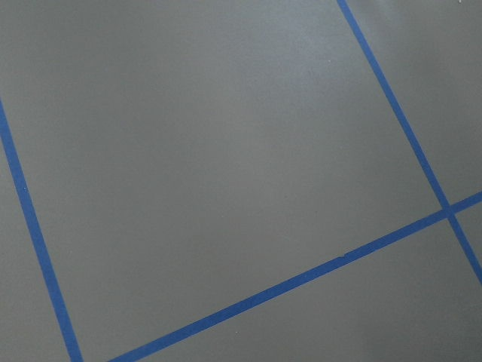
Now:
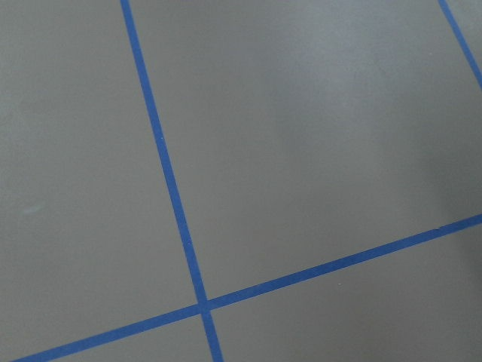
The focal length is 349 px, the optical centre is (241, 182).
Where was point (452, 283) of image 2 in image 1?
[361, 315]
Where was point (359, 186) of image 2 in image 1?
[255, 218]
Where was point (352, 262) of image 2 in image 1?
[251, 305]
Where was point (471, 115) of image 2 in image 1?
[375, 124]
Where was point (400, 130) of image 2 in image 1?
[297, 150]
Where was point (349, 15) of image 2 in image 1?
[236, 25]
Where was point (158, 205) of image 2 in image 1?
[23, 268]
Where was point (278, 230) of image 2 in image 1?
[165, 279]
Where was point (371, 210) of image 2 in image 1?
[269, 243]
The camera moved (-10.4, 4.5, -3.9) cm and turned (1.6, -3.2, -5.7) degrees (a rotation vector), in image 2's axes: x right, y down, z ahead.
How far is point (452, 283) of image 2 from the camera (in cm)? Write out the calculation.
Match in image 1: (361, 315)
Lens distortion: small
Corrected for the turn = (361, 315) rotated by (-1.6, 3.2, 5.7) degrees = (370, 342)
Shift in x = 370 − 452 = -82 px
Pixels from centre = 370 − 241 = 129 px
Depth = (focal length × move right − pixels from centre × move ahead) / shift = (349 × (-10.4) − 129 × (-3.9)) / (-82) = (-3629.6 − (-503.1)) / (-82) = -3126.5 / (-82) = 38.1 cm
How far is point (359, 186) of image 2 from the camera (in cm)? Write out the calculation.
Match in image 1: (255, 218)
Lens distortion: small
Corrected for the turn = (255, 218) rotated by (-1.6, 3.2, 5.7) degrees = (270, 230)
Shift in x = 270 − 359 = -89 px
Pixels from centre = 270 − 241 = 29 px
Depth = (focal length × move right − pixels from centre × move ahead) / shift = (349 × (-10.4) − 29 × (-3.9)) / (-89) = (-3629.6 − (-113.1)) / (-89) = -3516.5 / (-89) = 39.5 cm
